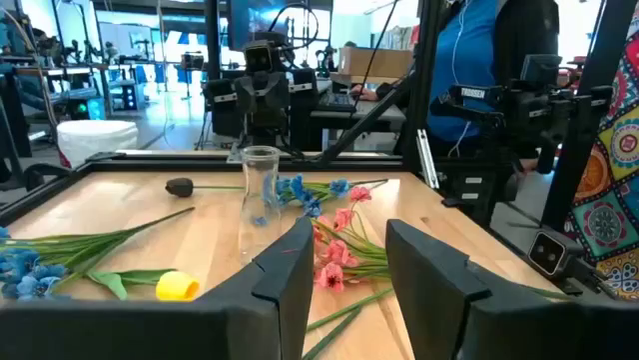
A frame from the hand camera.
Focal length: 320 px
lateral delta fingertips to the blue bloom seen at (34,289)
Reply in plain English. To line the gripper up with the blue bloom seen at (34,289), it needs to move 271 mm to the left.
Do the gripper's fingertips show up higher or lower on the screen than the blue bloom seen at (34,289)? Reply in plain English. The gripper's fingertips are higher in the photo.
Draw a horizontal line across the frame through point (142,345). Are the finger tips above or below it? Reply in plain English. The finger tips appear above point (142,345) in the frame.
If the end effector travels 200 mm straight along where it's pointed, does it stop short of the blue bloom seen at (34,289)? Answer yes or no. no
